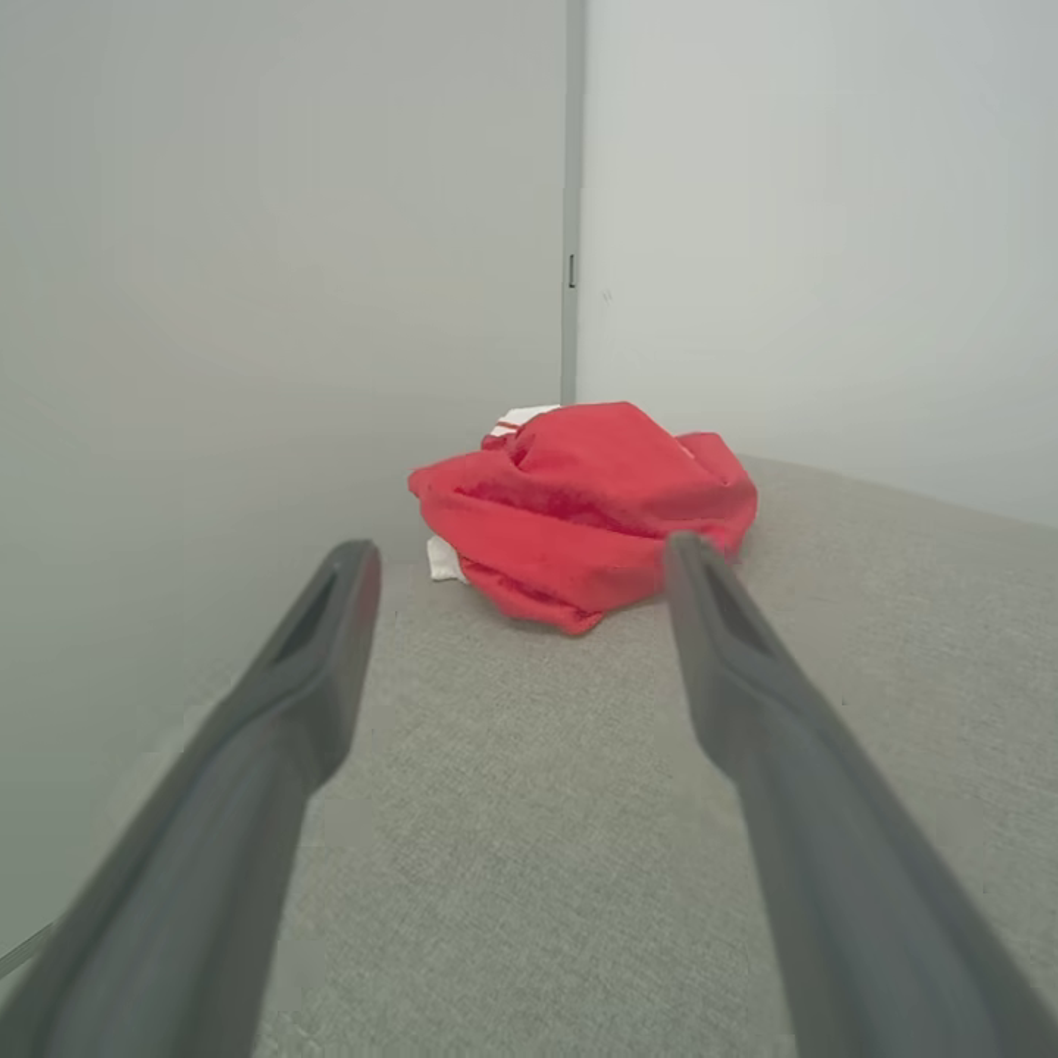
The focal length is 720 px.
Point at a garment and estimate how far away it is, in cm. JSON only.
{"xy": [556, 509], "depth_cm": 37.7}
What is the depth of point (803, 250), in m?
0.687
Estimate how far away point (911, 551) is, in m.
0.428
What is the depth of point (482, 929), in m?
0.237
